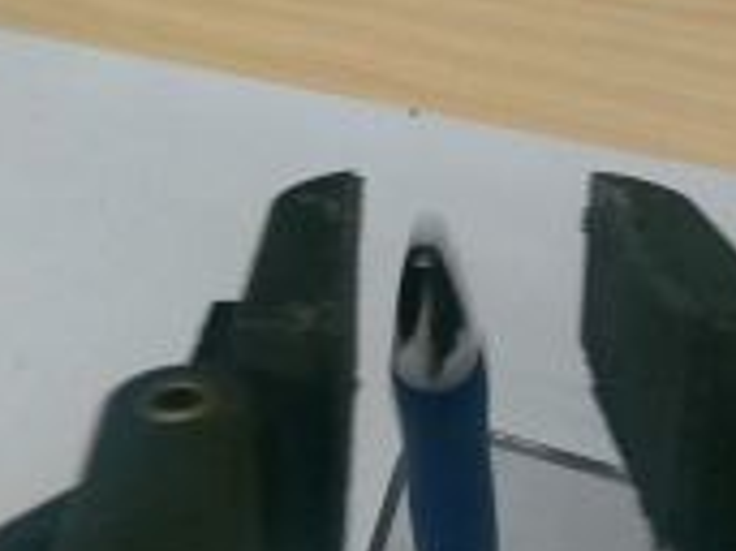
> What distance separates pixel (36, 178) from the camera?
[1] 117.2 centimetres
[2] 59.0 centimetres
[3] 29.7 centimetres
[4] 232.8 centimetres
3
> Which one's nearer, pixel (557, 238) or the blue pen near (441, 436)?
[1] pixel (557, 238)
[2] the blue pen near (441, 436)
2
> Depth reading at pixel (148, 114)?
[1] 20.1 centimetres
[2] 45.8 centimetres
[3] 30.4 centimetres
3
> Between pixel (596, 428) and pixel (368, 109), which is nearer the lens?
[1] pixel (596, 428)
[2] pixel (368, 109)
1
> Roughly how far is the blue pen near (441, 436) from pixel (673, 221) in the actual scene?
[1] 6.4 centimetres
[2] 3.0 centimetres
2
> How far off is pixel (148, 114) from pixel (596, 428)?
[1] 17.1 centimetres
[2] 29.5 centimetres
1
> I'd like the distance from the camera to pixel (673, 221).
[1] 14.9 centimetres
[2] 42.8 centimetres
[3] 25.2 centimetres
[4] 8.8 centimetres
4
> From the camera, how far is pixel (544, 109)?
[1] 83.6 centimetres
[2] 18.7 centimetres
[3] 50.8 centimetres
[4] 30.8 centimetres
4
